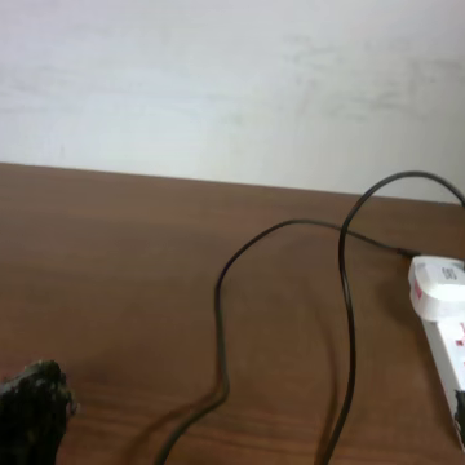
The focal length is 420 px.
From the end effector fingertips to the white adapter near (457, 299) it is 284 mm.
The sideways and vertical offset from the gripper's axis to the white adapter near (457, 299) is 150 mm to the right and 117 mm down.
